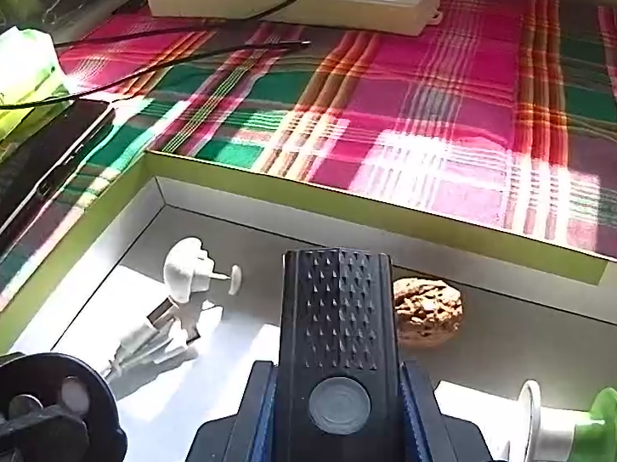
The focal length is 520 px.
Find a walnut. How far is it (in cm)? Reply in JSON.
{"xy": [427, 312], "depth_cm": 17.5}
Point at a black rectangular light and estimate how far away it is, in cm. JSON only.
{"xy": [336, 380], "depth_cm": 10.9}
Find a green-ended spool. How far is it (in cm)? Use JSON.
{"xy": [568, 432], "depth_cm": 13.3}
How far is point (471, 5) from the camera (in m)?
0.396
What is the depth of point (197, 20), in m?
0.415
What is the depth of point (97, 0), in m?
0.493
